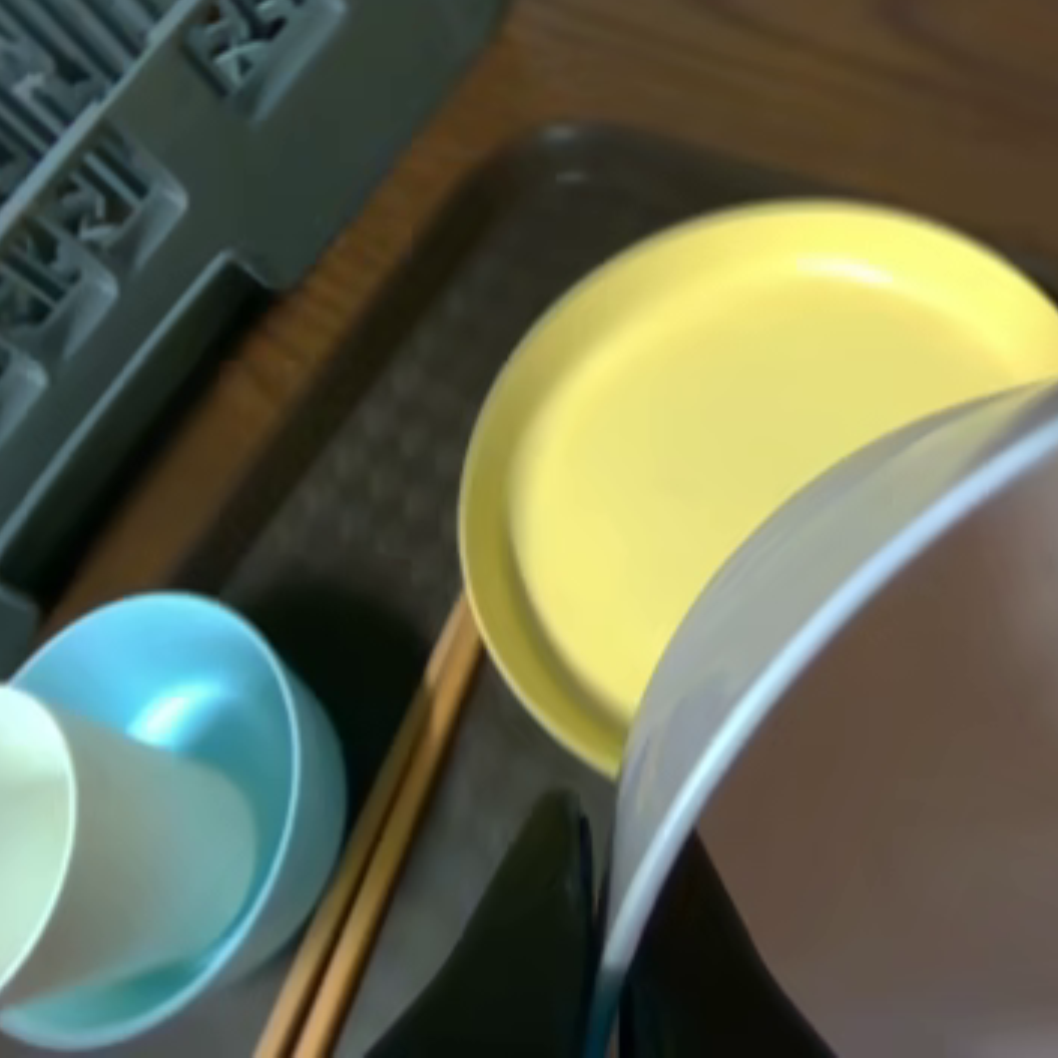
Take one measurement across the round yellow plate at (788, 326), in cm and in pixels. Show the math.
Real size ≈ 17.9 cm
Edge pixels: (482, 627), (944, 229)
Size in pixels = sqrt((944 - 482)^2 + (627 - 229)^2) = 610 px
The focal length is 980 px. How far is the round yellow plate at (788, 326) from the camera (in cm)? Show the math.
Distance = focal length * real size / size in pixels = 980 * 17.9 / 610 = 28.8 cm
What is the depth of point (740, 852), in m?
0.117
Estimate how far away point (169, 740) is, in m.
0.320
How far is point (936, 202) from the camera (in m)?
0.317
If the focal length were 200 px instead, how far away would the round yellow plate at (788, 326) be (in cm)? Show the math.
Distance = focal length * real size / size in pixels = 200 * 17.9 / 610 = 5.9 cm
